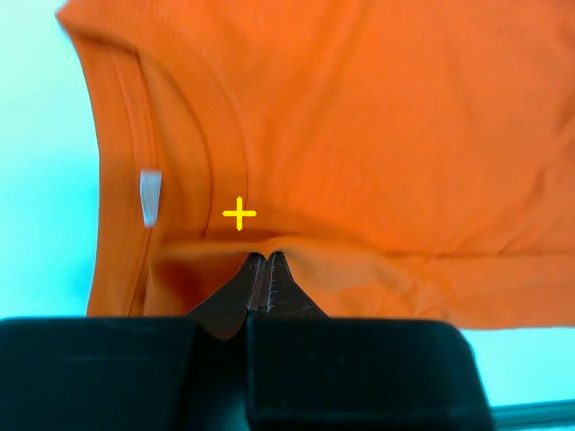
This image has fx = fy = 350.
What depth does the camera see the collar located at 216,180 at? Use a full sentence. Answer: As far as I can tell, the collar located at 216,180 is 20.5 cm from the camera.
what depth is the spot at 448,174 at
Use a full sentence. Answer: The camera is separated from the spot at 448,174 by 24.3 cm.
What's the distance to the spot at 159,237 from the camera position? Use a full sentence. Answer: The spot at 159,237 sits 20.4 cm from the camera.
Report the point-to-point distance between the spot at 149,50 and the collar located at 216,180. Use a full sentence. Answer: A string stretched from the spot at 149,50 to the collar located at 216,180 would measure 7.4 cm.
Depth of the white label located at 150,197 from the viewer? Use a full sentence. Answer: The camera is separated from the white label located at 150,197 by 19.5 cm.
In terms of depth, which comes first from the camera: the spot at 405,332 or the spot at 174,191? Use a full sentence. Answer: Of the spot at 405,332 and the spot at 174,191, nearest the camera position is the spot at 405,332.
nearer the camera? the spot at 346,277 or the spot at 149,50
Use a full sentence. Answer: Looking at the spot at 346,277 and the spot at 149,50, the camera sits closer to the spot at 149,50.
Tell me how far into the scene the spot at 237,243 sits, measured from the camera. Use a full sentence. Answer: The camera depth at the spot at 237,243 is 21.6 cm.
